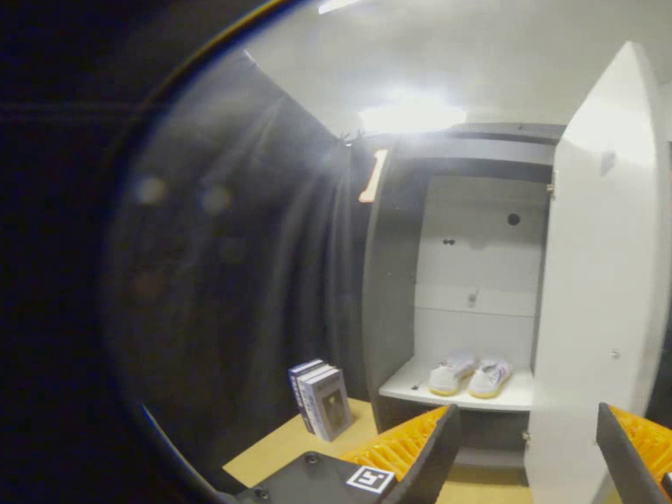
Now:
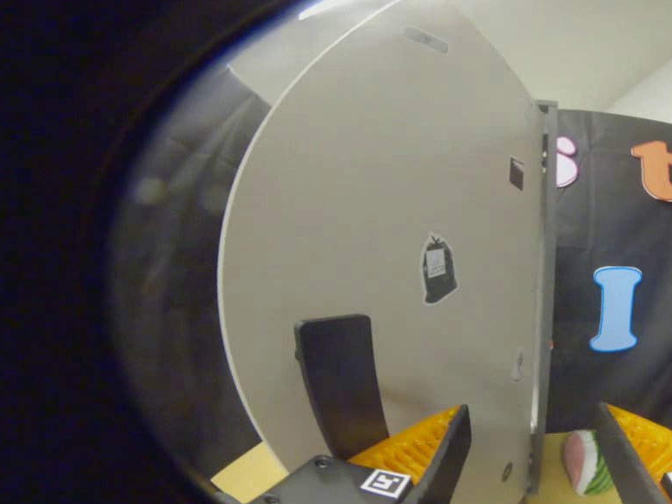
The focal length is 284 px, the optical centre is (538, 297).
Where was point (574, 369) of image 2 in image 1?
hidden
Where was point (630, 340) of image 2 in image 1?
hidden
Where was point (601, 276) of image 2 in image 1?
hidden
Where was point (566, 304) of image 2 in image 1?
hidden
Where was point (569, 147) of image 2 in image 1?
hidden
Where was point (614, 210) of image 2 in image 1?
hidden
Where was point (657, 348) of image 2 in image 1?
hidden
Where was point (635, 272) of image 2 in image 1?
hidden
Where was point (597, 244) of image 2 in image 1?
hidden
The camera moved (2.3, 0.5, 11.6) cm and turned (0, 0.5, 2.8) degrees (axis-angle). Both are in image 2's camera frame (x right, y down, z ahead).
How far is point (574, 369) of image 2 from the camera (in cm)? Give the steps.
Same point in image 1: hidden, so can't triangulate
Estimated depth ≈ 91.2 cm
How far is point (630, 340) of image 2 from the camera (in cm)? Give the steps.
Same point in image 1: hidden, so can't triangulate
Estimated depth ≈ 89.2 cm
